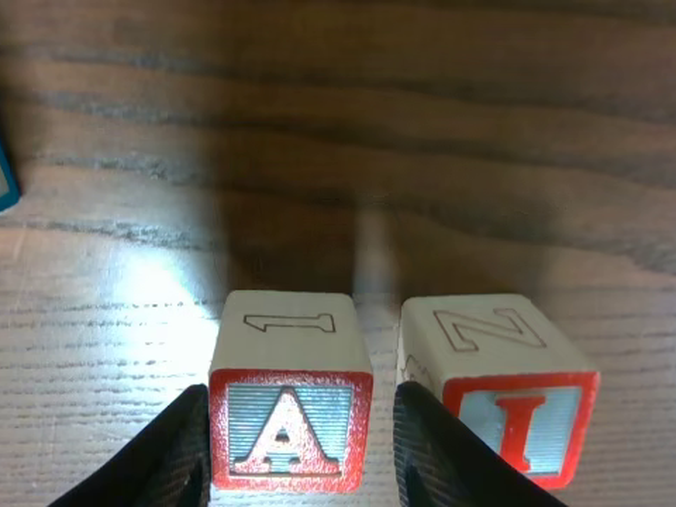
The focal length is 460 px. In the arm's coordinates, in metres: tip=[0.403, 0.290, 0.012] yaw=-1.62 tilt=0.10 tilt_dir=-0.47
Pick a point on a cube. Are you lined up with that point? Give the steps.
Cube: at (292, 365)
Going straight down, the gripper lands at: (297, 419)
Offset right in the image ≈ -0.002 m
Offset up in the image ≈ 0.016 m
Image right, in the arm's axes = (cos(yaw), sin(yaw)) = (cos(-1.62), sin(-1.62)) = (-0.049, -0.999)
Image up, in the arm's axes = (-sin(yaw), cos(yaw)) = (0.999, -0.049)
Move = offset right · image right + offset up · image up = -0.002 · (-0.049, -0.999) + 0.016 · (0.999, -0.049) = (0.016, 0.001) m
Goal = tip + move = (0.403, 0.290) + (0.016, 0.001) = (0.419, 0.291) m
Length of the move = √(0.016² + 0.001²) = 0.016 m
Lined up (within 0.02 m)? 0.016 < 0.02, so yes
